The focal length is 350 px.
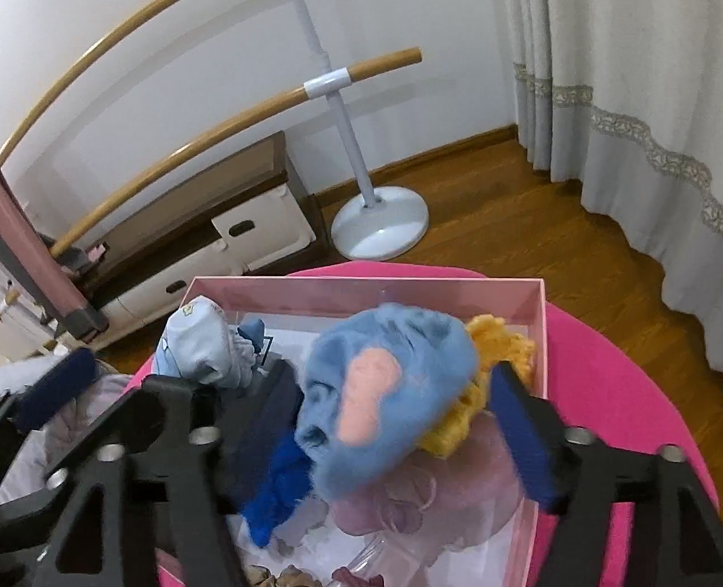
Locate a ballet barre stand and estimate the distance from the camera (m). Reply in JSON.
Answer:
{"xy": [380, 219], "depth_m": 1.307}

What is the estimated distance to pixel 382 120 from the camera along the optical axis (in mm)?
1326

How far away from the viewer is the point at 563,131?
966 millimetres

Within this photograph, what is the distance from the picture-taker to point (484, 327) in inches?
7.12

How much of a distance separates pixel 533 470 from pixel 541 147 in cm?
138.9

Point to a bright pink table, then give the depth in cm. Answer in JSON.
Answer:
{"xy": [620, 383], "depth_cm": 17.5}

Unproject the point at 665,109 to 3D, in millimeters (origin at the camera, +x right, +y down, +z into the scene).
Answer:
(727, -444, 504)

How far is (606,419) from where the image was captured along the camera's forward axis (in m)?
0.167

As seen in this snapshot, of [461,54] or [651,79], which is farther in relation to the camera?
[461,54]

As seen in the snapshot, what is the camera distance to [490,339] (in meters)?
0.177

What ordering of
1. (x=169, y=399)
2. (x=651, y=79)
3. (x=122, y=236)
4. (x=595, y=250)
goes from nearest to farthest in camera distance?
(x=169, y=399) → (x=651, y=79) → (x=595, y=250) → (x=122, y=236)

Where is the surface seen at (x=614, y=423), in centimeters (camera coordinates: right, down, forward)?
(15.5, 8.4, 16.3)

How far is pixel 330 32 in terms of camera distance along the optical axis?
3.247 ft

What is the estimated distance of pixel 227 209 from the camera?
108.6 cm

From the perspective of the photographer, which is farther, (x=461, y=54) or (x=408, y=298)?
(x=461, y=54)

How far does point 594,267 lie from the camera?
0.968 m

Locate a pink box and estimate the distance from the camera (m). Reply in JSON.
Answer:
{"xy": [539, 332], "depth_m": 0.179}

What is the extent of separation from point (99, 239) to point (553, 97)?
1.983m

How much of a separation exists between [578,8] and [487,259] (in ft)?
2.979

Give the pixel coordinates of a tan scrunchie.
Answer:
(282,586)

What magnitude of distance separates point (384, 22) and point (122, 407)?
1360mm
